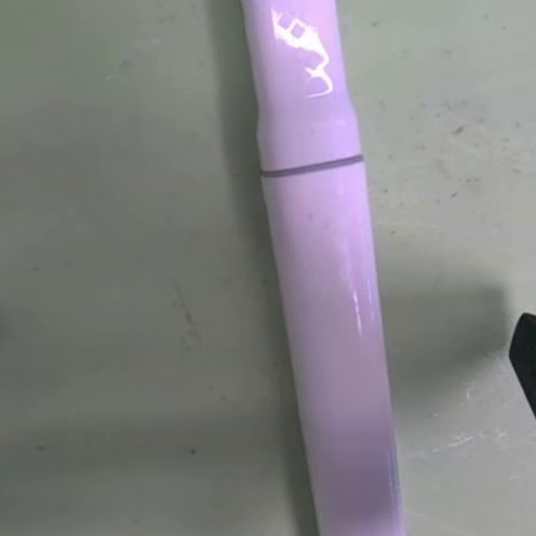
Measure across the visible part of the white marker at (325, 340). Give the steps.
Real size ~ 1.5 cm
Edge pixels: (289, 345), (383, 334)
Apparent size = sqrt((383 - 289)**2 + (345 - 334)**2) = 95 px
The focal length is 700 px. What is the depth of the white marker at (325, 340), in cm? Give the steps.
Distance = focal length * real size / apparent size = 700 * 1.5 / 95 = 11.1 cm
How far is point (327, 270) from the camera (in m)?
0.109
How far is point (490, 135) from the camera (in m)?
0.119
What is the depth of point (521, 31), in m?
0.114
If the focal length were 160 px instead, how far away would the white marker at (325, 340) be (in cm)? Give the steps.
Distance = focal length * real size / apparent size = 160 * 1.5 / 95 = 2.5 cm
